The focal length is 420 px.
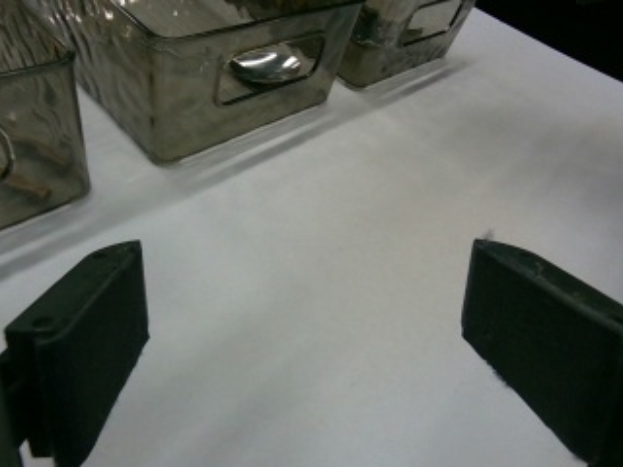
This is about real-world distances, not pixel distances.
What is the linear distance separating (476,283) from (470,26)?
504 millimetres

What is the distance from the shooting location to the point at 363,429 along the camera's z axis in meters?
0.174

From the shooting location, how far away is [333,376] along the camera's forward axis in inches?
7.29

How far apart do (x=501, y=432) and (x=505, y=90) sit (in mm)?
333

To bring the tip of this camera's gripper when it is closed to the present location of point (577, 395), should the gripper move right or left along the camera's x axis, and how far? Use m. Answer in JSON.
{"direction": "right", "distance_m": 0.045}

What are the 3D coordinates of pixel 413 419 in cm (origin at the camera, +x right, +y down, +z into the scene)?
(4.3, 7.9, 18.4)

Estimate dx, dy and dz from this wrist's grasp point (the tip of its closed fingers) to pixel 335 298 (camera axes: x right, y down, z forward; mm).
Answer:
(13, 25, 98)

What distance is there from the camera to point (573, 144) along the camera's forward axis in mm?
381

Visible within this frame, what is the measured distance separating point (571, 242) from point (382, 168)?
132 mm

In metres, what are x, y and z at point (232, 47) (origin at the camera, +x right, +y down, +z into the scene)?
(-0.040, -0.093, 0.207)

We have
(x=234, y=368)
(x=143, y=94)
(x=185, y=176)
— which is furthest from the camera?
(x=185, y=176)

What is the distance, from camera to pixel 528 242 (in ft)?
0.920

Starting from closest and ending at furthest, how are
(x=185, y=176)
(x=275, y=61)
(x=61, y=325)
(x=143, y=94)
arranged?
(x=61, y=325), (x=143, y=94), (x=185, y=176), (x=275, y=61)

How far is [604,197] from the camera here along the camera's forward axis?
33.8cm

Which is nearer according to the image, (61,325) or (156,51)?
(61,325)

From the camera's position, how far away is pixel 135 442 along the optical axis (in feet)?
0.481

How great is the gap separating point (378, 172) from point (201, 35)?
0.144 m

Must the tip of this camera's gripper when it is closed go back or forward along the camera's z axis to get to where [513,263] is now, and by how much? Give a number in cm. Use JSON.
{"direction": "back", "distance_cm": 2.8}

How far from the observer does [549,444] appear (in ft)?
0.638

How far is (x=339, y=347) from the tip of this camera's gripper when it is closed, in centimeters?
9.4

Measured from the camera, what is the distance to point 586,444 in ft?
0.235

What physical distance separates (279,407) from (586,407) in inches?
4.78

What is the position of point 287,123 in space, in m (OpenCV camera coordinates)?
(-0.017, -0.076, 0.292)

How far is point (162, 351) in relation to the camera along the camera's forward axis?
17.0 cm

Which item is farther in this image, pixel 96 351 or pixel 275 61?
pixel 275 61

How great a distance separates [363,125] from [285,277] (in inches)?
6.11
